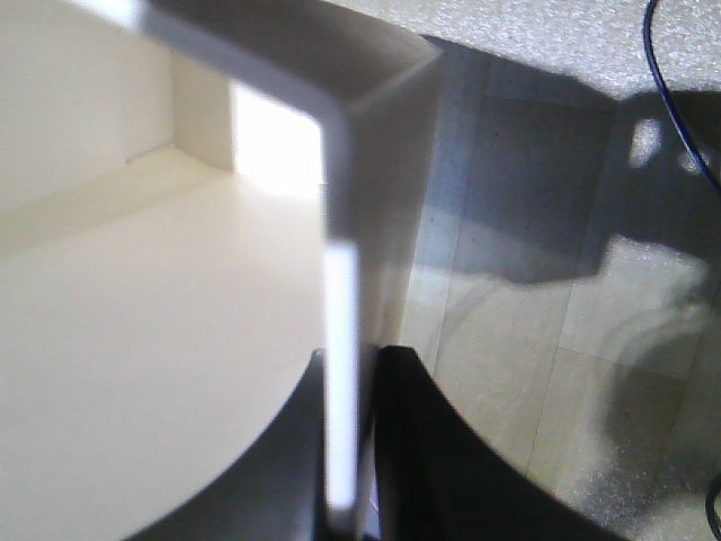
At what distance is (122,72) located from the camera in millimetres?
451

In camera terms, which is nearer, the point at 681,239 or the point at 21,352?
the point at 21,352

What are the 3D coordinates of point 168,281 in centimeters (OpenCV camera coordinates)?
(-12.0, 1.7, 34.6)

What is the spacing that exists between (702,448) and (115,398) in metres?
0.642

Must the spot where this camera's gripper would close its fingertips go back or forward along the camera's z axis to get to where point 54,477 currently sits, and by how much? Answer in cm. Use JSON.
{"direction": "forward", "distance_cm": 9.6}

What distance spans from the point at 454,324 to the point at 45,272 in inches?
19.45

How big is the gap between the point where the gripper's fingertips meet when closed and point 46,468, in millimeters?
166

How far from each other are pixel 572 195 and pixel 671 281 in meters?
0.138

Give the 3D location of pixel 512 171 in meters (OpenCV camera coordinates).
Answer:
(0.167, -0.092, 0.632)

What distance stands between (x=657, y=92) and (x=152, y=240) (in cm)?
50.1

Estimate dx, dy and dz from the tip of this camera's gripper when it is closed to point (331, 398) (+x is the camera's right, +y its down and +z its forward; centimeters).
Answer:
(-0.5, -0.7, -3.1)

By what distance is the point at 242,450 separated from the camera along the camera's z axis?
0.771 ft

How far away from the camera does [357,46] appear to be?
4.42 inches

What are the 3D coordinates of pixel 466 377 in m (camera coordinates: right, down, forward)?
(0.134, 0.160, 0.727)

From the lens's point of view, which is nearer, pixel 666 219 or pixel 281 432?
pixel 281 432

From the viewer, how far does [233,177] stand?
51.2 centimetres

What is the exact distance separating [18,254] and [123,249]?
5.9cm

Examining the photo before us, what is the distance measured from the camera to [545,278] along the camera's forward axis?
655 mm

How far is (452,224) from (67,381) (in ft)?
1.633

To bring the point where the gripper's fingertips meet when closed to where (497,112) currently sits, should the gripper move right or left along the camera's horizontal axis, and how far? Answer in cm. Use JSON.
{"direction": "right", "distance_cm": 14.9}

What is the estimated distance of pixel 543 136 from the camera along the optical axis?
2.035ft

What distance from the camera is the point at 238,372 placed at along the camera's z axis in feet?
0.919

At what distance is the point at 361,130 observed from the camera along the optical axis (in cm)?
7.7

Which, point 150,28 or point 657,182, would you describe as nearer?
point 150,28

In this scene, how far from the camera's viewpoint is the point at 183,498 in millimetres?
212

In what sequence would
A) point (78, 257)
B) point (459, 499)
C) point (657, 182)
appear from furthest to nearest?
1. point (657, 182)
2. point (78, 257)
3. point (459, 499)

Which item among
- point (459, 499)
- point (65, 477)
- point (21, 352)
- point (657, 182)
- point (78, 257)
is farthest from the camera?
point (657, 182)
